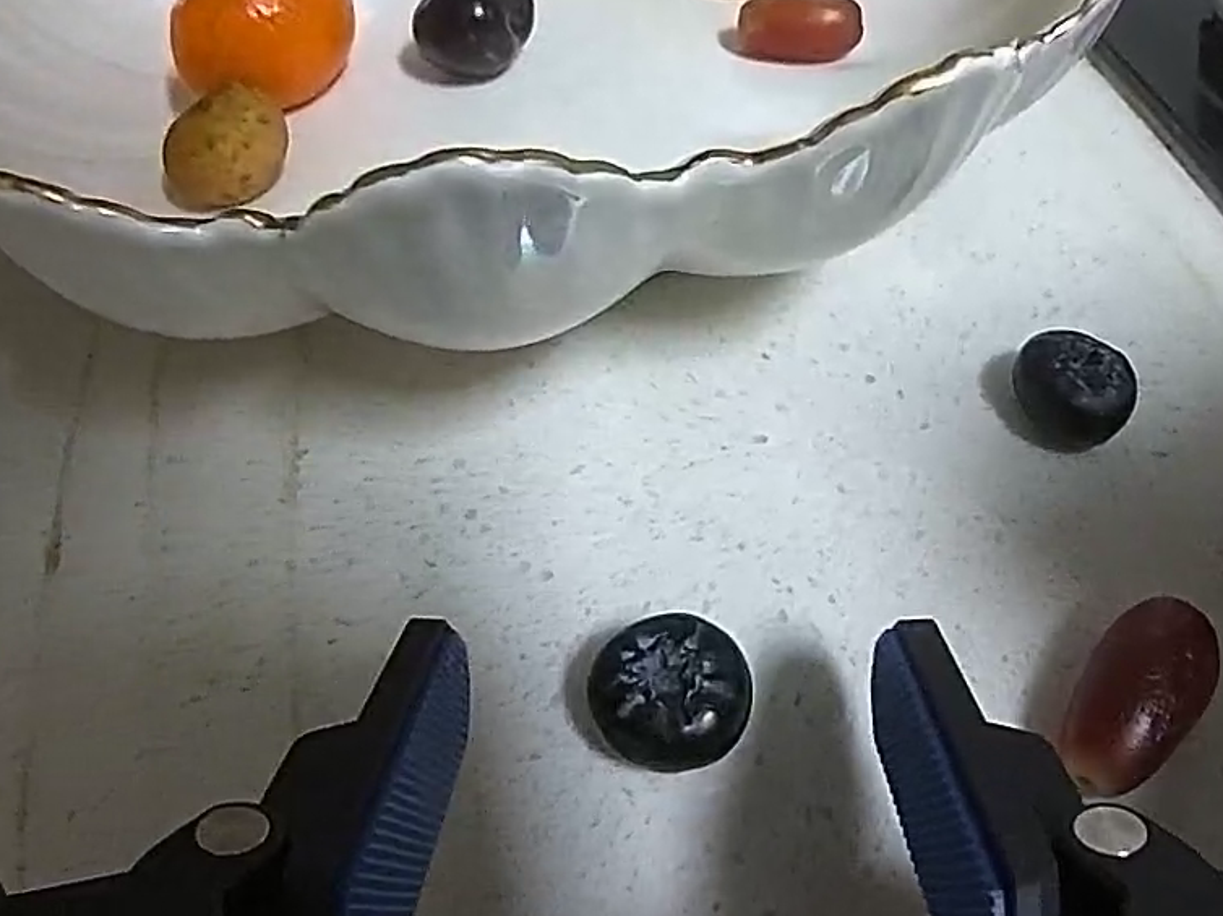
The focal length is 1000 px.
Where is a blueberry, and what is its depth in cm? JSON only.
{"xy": [670, 688], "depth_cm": 12.7}
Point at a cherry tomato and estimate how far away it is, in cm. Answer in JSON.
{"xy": [798, 25], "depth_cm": 21.9}
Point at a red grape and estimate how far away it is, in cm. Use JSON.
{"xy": [1141, 693], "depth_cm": 12.2}
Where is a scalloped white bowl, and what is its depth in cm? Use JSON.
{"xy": [516, 169], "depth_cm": 10.1}
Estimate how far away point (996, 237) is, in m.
0.20
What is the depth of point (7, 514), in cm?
15.8
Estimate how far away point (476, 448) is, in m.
0.17
